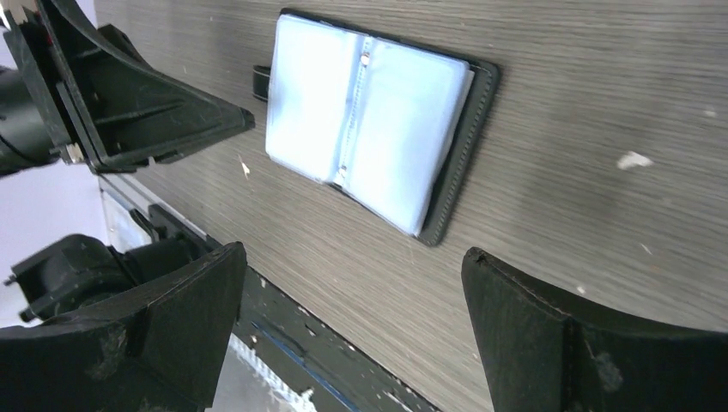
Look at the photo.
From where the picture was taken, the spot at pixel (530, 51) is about 16.3 cm away.
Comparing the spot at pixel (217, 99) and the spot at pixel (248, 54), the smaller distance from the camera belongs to the spot at pixel (217, 99).
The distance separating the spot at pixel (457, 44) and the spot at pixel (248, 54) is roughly 17.5 cm.
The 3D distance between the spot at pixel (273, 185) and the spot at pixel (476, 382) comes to 20.8 cm.
